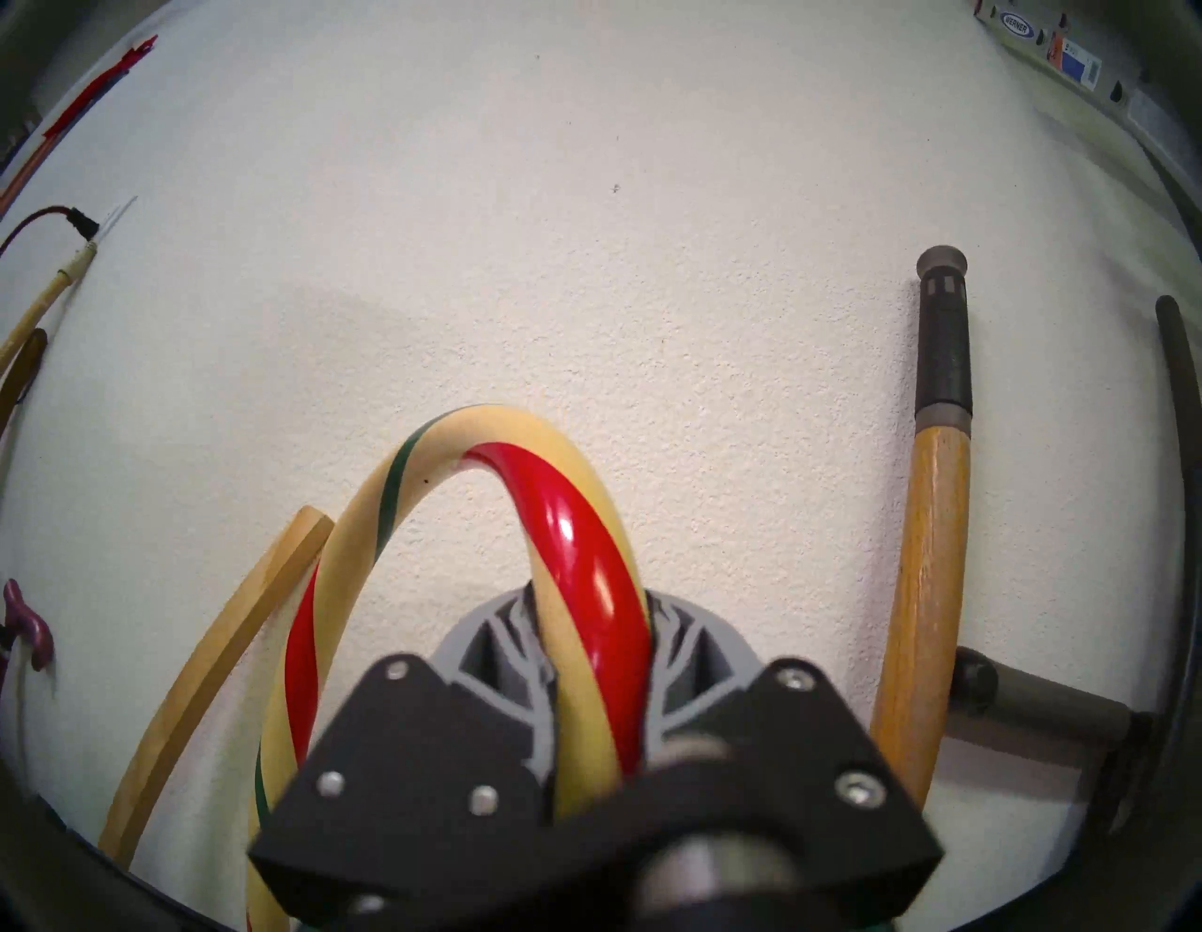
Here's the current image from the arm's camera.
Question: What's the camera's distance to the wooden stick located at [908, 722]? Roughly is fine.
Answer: About 18 cm

